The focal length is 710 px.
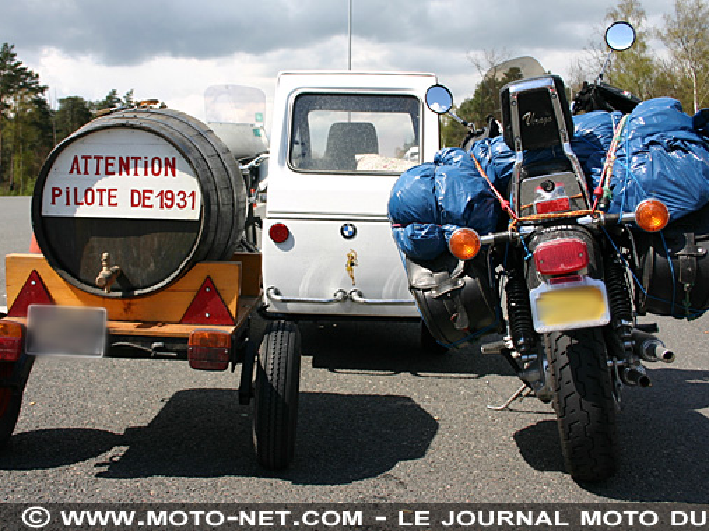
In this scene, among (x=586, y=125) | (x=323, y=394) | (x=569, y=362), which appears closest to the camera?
(x=569, y=362)

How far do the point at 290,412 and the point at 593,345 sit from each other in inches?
51.6

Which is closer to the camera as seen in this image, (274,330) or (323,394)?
(274,330)

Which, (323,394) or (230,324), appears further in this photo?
(323,394)

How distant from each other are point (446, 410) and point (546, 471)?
38.8 inches

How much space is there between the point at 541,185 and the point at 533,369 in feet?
2.74

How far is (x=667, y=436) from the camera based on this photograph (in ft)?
12.4

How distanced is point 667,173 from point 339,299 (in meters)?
2.40

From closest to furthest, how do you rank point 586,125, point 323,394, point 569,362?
point 569,362 < point 586,125 < point 323,394

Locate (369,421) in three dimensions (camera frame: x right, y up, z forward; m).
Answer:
(0.08, -0.87, 3.98)

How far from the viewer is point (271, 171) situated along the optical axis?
16.7 ft

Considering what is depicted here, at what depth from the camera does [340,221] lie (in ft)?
16.0

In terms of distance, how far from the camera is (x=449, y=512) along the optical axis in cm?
288

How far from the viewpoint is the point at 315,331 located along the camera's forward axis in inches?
249

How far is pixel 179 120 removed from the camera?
11.6 feet

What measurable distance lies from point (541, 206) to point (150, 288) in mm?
1831

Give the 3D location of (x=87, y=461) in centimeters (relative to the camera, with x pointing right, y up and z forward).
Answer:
(-124, -91, 325)

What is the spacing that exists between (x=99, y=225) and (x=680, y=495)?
283 centimetres

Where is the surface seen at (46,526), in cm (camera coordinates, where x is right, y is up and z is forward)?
(-116, -98, 263)

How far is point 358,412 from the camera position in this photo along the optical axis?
13.5 feet

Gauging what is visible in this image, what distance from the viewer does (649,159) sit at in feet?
10.4

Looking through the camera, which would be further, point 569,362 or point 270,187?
point 270,187

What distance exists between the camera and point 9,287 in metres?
3.36
